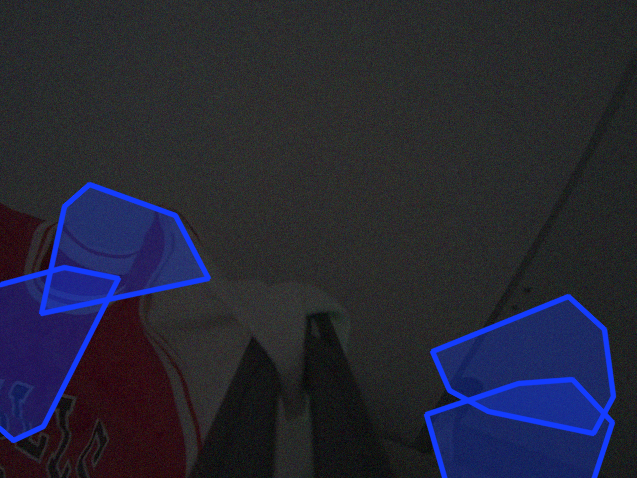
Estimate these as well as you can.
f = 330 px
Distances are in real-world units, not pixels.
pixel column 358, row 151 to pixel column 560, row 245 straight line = 255 millimetres
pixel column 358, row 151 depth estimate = 402 millimetres
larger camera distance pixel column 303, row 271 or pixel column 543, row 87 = Pixel column 303, row 271
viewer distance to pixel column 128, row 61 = 439 millimetres
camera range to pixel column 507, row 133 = 346 millimetres
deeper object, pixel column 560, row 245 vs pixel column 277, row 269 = Pixel column 277, row 269
